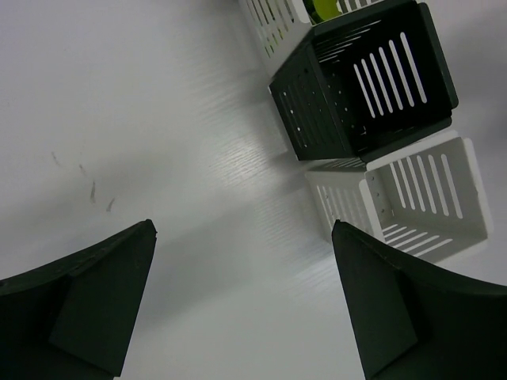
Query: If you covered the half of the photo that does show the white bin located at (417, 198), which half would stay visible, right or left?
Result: left
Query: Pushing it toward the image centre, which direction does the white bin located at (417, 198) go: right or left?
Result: left
